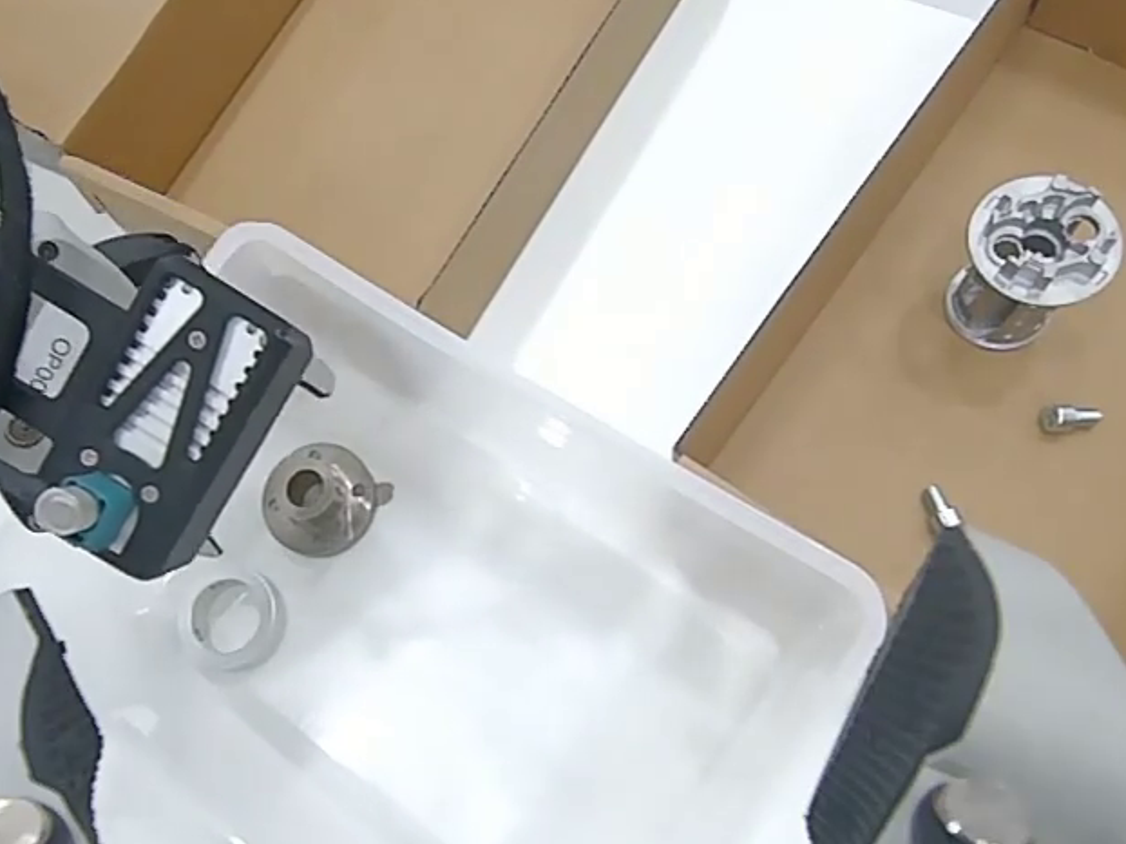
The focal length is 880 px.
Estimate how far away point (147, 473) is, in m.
0.192
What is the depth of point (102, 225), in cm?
47.4
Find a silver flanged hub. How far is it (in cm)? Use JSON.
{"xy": [1041, 241], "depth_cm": 34.3}
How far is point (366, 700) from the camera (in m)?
0.400
